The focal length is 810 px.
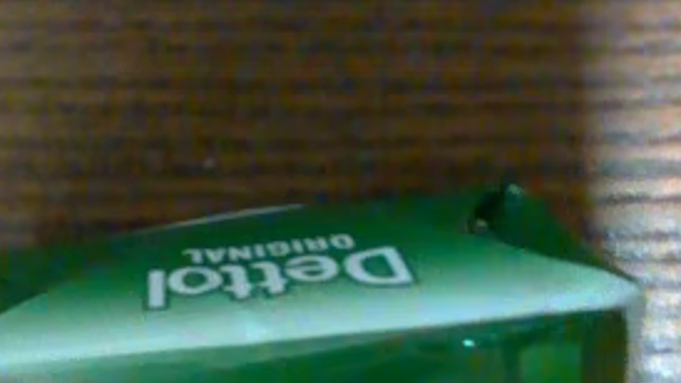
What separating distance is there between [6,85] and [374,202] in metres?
0.04

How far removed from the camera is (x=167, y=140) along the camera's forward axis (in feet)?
0.25

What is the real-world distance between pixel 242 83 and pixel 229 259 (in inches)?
0.73

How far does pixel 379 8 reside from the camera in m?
0.08

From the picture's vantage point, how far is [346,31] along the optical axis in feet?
0.25

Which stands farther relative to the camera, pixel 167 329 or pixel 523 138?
pixel 523 138

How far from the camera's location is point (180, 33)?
0.07m

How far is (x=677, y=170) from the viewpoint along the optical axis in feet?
0.29

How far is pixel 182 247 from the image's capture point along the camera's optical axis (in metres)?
0.07

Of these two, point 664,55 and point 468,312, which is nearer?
point 468,312

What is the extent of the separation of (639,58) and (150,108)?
0.153ft

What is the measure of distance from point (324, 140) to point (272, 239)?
13mm

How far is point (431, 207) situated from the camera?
0.262ft

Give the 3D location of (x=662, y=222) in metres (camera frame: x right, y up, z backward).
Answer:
(0.032, -0.003, -0.092)

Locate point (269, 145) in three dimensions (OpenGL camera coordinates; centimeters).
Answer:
(-0.7, 0.4, -8.0)

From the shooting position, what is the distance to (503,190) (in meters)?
0.09

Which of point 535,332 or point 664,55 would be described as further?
point 664,55

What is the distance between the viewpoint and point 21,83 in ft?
0.24

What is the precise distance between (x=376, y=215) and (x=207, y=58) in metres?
0.02

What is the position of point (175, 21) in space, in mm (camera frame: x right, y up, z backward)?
(-15, 16, -73)
